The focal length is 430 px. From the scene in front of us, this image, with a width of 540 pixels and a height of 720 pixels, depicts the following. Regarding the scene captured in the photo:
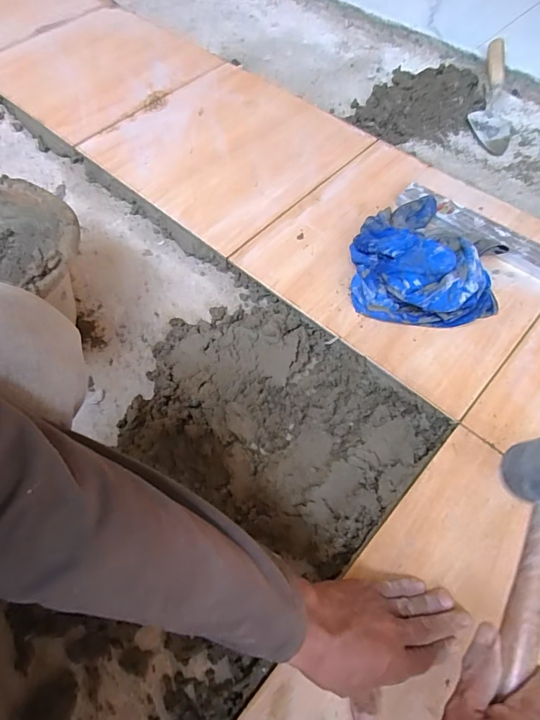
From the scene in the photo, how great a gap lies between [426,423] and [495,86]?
76.8 centimetres

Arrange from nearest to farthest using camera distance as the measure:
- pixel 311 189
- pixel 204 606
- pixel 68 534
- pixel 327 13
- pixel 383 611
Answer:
pixel 68 534
pixel 204 606
pixel 383 611
pixel 311 189
pixel 327 13

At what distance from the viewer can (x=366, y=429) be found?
54.0 centimetres

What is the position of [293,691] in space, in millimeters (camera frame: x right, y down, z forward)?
(22, 304, 394)

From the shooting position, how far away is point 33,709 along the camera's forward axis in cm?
40.3

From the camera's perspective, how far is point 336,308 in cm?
61.0

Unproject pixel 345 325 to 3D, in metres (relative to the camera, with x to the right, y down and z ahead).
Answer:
(0.105, -0.047, 0.597)

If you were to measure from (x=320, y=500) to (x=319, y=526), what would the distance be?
2.8cm

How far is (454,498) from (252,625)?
28.8 centimetres

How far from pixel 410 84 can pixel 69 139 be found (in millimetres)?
676

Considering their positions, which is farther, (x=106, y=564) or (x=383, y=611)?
(x=383, y=611)

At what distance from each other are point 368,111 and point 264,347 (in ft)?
1.93

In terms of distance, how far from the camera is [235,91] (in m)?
0.86

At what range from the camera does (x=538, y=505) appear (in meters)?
0.34

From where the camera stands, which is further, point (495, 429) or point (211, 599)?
point (495, 429)

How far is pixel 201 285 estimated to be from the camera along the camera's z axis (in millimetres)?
671

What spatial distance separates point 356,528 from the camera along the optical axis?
0.47 metres

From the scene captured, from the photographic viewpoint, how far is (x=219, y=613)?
10.76 inches

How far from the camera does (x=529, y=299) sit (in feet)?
2.02

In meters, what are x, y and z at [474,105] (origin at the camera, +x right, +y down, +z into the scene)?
(0.417, -0.519, 0.875)

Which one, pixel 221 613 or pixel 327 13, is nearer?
pixel 221 613

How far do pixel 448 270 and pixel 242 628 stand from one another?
469 mm

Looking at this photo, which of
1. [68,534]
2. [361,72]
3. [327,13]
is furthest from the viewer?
[327,13]
